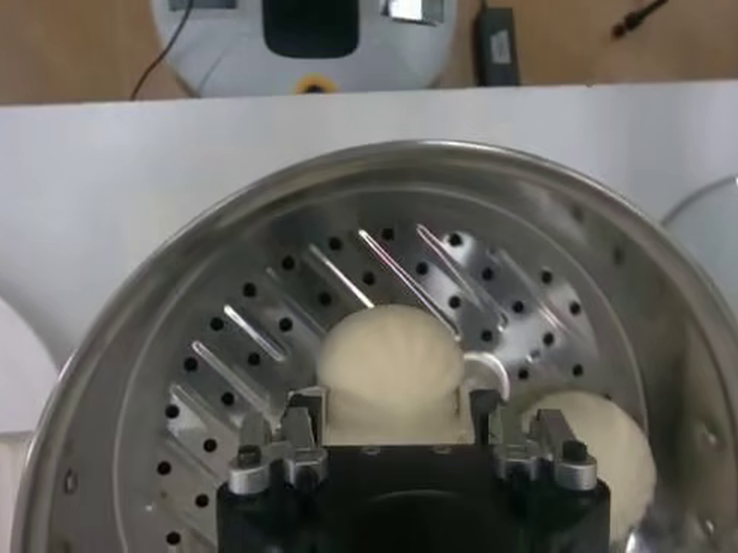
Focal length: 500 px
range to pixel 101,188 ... 37 cm
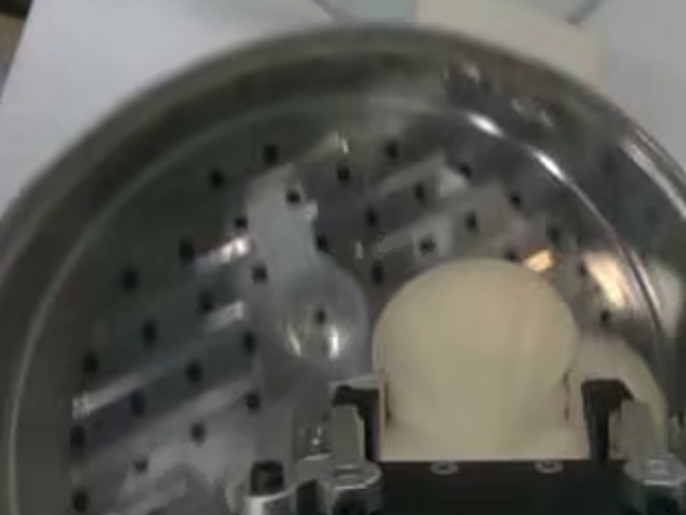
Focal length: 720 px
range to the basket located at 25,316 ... 29 cm
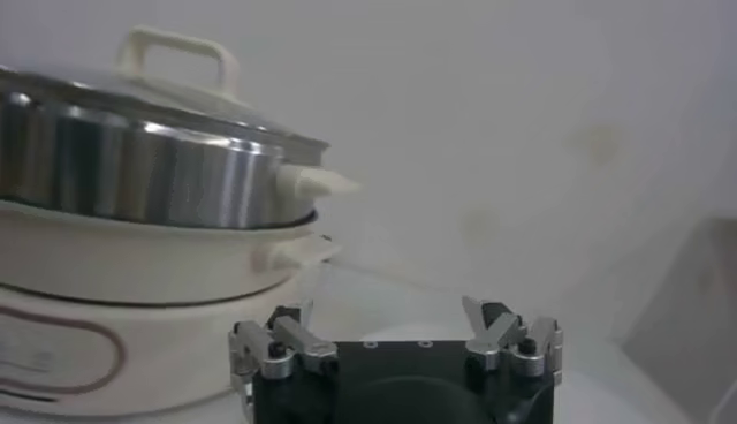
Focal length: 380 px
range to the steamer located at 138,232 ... 23 cm
